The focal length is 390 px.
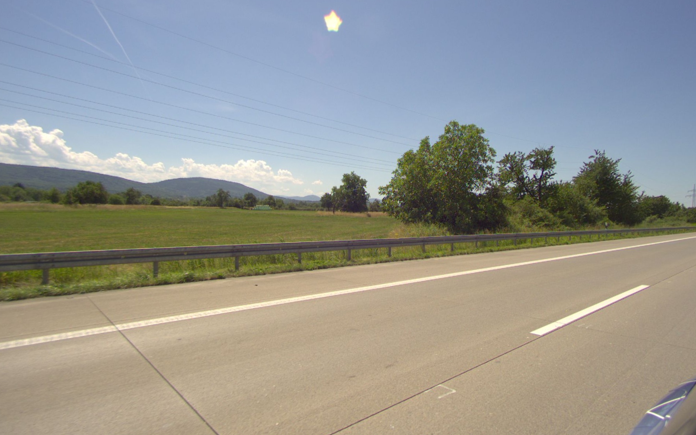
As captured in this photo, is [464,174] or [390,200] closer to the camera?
[464,174]

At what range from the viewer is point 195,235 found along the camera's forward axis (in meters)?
34.0

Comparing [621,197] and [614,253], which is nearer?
[614,253]

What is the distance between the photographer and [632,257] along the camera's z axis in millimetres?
14809

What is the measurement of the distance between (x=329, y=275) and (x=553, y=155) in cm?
4652

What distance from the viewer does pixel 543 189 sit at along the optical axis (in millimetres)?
48904

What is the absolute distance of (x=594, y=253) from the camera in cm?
1668

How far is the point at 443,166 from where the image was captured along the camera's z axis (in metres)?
35.5

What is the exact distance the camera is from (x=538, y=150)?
4819 cm

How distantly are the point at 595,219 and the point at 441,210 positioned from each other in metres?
36.0

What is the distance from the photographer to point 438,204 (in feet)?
115

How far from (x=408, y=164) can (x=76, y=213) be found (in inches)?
2384

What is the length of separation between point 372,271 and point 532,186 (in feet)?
147

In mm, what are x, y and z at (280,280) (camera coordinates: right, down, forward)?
(-1582, 1417, 9124)

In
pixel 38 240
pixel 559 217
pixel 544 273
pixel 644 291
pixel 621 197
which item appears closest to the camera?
pixel 644 291

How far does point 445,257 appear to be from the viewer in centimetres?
1429

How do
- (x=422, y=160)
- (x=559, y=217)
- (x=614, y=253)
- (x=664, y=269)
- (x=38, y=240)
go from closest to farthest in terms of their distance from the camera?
(x=664, y=269)
(x=614, y=253)
(x=38, y=240)
(x=422, y=160)
(x=559, y=217)

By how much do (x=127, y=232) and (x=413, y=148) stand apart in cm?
2908

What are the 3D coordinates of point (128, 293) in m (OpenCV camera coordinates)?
(-4.22, 1.39, 7.46)

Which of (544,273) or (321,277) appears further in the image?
(544,273)

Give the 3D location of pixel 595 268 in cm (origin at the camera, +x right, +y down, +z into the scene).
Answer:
(730, 145, 1146)

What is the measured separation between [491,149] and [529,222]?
435 inches

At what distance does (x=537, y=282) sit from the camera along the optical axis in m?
8.94
